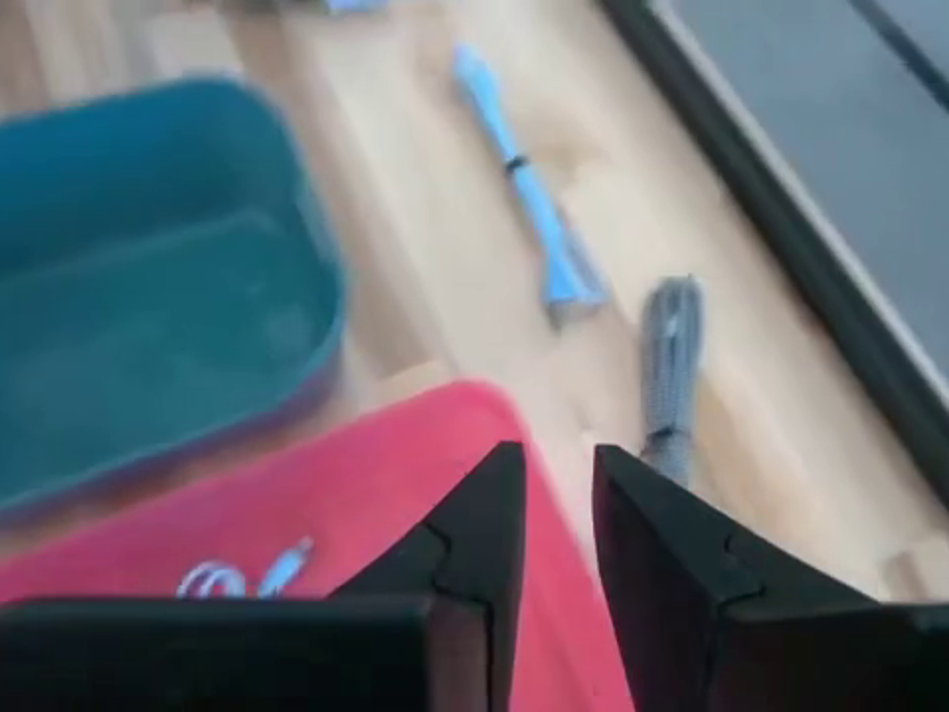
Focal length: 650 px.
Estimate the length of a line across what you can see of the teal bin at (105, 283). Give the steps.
Real size: about 14.0 cm
Opposite edges: (35, 118), (120, 472)
Size in pixels = sqrt((120 - 35)^2 + (472 - 118)^2) = 364 px
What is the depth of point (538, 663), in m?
0.26
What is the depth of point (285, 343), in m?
0.30
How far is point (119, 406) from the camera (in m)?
0.28
